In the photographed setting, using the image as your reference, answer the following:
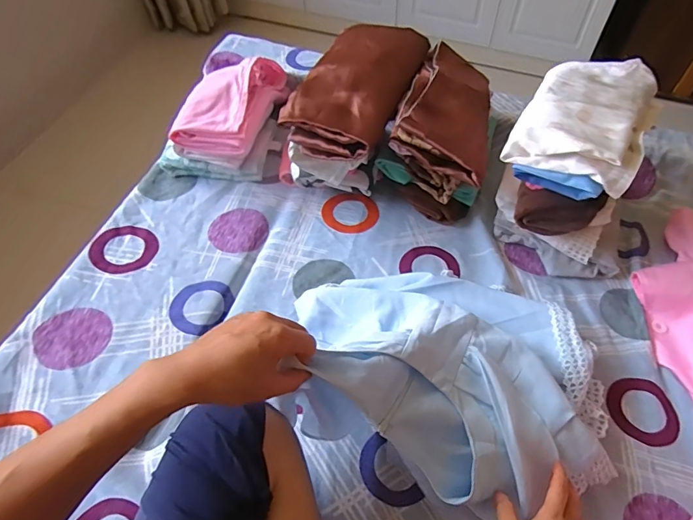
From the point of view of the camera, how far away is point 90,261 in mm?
708

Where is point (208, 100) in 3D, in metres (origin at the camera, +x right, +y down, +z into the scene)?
(-0.220, -0.256, 0.768)

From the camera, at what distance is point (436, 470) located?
427 mm

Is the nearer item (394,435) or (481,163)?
(394,435)

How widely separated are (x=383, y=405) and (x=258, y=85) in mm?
613

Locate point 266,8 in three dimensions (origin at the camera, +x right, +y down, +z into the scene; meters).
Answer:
(-0.281, -0.923, 1.746)

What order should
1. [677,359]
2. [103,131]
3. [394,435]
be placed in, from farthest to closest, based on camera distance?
[103,131], [677,359], [394,435]

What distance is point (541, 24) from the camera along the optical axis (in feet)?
4.728

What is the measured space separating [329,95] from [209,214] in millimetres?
282

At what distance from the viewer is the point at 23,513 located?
0.903ft

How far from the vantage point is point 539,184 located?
60.5cm

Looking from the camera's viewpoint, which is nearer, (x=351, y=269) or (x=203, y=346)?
(x=203, y=346)

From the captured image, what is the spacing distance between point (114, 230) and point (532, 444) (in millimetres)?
677

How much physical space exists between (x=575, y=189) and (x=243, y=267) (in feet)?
1.642

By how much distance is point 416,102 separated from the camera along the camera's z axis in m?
0.653

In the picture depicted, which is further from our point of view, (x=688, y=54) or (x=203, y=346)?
(x=688, y=54)

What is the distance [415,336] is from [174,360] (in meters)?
0.243

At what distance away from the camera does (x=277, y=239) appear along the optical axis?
0.728 metres

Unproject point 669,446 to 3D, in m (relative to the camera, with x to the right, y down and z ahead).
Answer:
(0.419, 0.242, 0.507)

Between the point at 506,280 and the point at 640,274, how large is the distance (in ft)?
0.639

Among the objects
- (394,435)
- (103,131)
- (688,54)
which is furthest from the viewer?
(103,131)

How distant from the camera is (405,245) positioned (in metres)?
0.710

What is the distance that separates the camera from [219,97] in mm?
768
